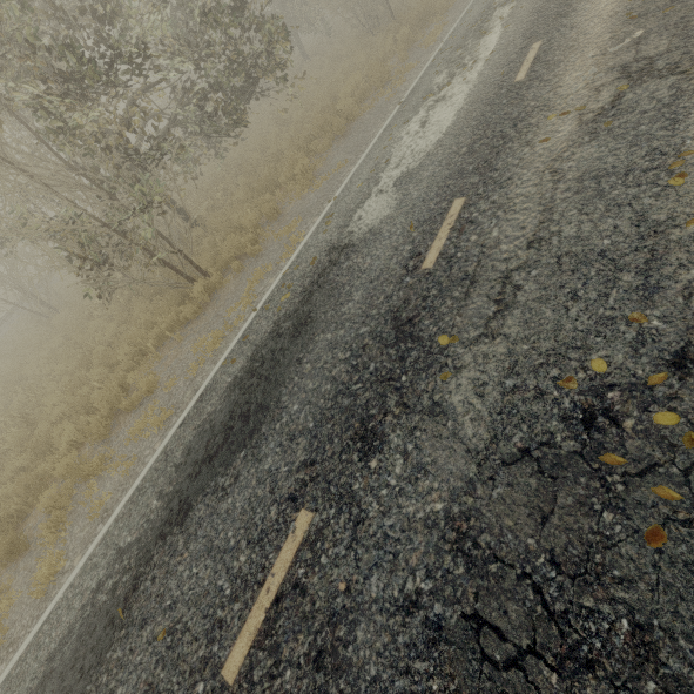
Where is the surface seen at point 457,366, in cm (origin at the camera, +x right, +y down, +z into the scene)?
(116, 21, 399)

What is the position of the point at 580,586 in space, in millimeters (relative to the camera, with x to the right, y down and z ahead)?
(1529, 1571, 2469)

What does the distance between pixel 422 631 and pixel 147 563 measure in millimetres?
3642

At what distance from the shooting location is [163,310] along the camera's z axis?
9.98 meters

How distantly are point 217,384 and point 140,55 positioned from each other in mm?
6659

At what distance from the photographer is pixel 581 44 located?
693 cm

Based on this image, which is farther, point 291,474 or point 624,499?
point 291,474

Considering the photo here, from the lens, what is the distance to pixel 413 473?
138 inches

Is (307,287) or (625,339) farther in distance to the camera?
(307,287)

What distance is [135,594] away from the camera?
4376 millimetres

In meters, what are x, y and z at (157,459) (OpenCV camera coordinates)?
(-3.09, 1.84, 6.03)

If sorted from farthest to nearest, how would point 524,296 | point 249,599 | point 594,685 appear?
point 524,296
point 249,599
point 594,685

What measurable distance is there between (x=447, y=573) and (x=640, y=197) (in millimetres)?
4336

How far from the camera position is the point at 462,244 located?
204 inches

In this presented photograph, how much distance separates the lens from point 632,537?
2501 millimetres

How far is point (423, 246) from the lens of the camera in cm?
563

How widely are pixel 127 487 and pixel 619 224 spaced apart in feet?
25.8

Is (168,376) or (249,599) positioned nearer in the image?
(249,599)

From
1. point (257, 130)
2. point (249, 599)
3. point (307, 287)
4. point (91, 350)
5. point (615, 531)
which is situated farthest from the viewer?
point (257, 130)

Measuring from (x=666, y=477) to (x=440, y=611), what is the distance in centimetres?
183

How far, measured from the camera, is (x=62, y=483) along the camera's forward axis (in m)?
7.65

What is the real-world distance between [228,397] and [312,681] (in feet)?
13.0

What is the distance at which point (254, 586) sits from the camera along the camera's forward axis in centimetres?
361
